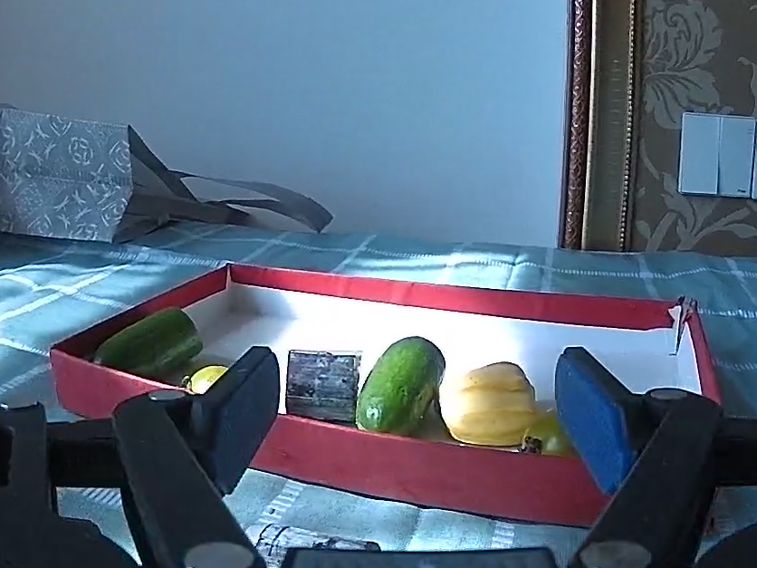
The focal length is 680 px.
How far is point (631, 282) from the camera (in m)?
0.571
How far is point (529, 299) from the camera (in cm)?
41.9
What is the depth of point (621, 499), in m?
0.067
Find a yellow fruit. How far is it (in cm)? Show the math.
Pixel: (487, 407)
Opposite edges: (439, 401), (535, 405)
Size in the image = √((535 − 439)² + (405 − 401)²) = 96 px
True size ≈ 4.5 cm
Distance from the camera = focal length × true size / size in the image = 680 × 4.5 / 96 = 31.9 cm
